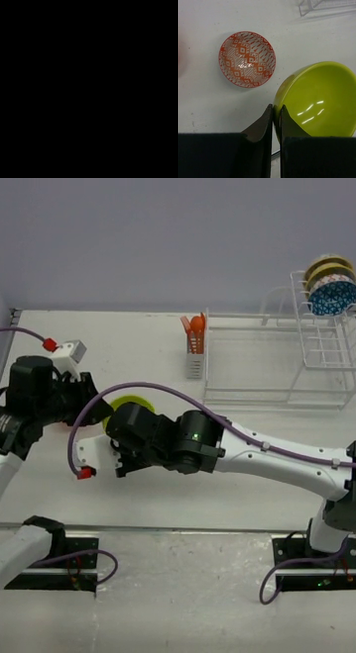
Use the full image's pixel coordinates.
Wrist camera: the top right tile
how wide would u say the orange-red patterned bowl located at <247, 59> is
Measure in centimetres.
12 cm
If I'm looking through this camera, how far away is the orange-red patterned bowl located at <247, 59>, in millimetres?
343 mm
